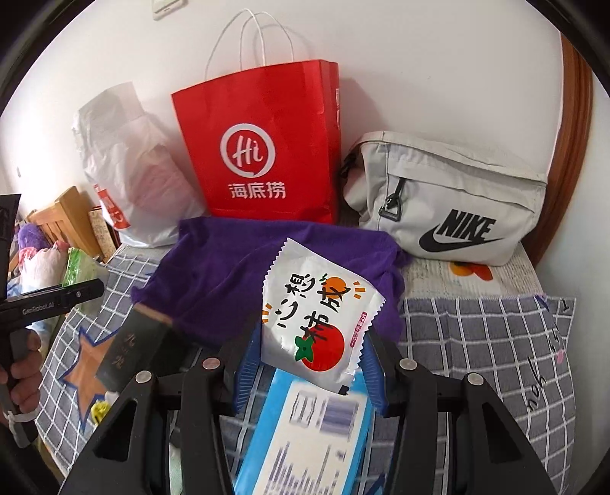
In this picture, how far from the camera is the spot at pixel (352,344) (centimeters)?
10 cm.

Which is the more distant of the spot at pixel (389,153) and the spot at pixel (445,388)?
The spot at pixel (389,153).

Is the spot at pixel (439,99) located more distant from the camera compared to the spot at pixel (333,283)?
Yes.

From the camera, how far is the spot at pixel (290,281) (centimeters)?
12 cm.

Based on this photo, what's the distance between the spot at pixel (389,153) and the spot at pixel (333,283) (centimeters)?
24 cm.

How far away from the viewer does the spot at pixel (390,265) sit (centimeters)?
28 cm.

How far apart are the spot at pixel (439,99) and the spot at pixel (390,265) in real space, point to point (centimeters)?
30 cm.

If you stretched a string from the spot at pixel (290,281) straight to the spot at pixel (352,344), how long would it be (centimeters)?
4 cm.

